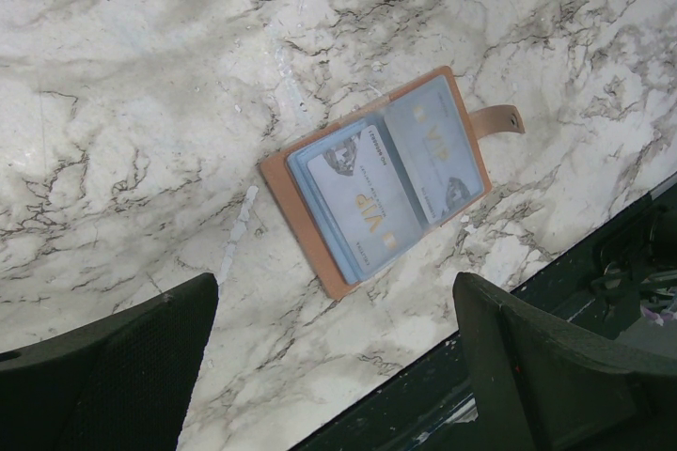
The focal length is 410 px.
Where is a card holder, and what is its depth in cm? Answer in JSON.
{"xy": [375, 178], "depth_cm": 27.0}
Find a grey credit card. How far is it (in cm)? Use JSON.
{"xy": [422, 116], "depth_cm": 28.1}
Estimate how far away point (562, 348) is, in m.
0.079
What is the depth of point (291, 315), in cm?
26.8
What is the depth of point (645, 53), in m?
0.406
